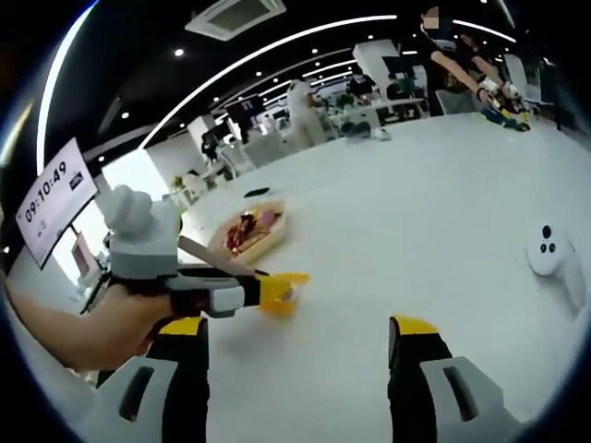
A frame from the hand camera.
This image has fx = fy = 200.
- Could you check if the surface at (347, 307) is closer to the camera than 0.33 m? (yes/no)
- yes
- How far is the surface at (150, 138) from me, looking through this camera?
- 3.90 m
- What's the range from the camera to the surface at (251, 116)?
- 2.53 m
- How much distance lies between the surface at (356, 230) and the surface at (166, 154), point to point?
- 6.01 m
- Depth estimate for the surface at (221, 130), please.
- 3.59 m
- Distance of the surface at (356, 230) from the lens?
- 0.30 m
- Is the surface at (166, 154) or is the surface at (265, 362) the farther one from the camera?
- the surface at (166, 154)
